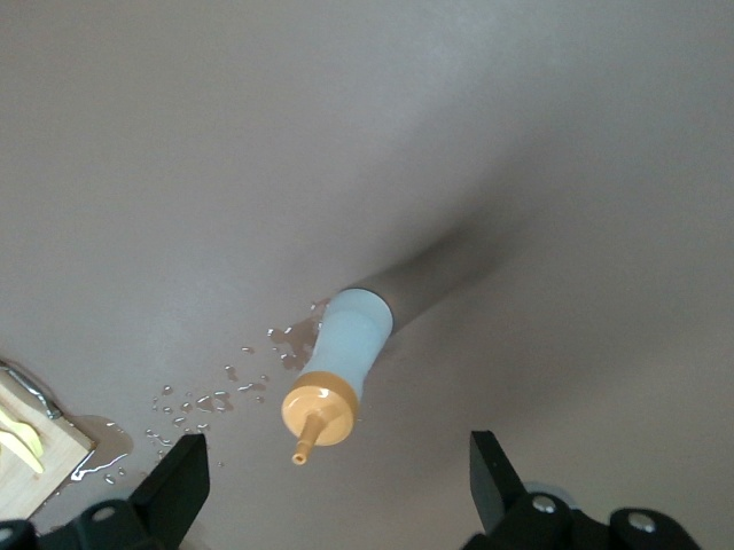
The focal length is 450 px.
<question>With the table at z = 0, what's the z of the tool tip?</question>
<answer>28.1 centimetres</answer>
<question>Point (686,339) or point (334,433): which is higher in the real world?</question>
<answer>Point (334,433)</answer>
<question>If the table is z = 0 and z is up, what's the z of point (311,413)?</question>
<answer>16.3 centimetres</answer>
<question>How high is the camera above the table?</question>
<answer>40.7 centimetres</answer>
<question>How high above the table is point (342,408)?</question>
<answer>15.9 centimetres</answer>
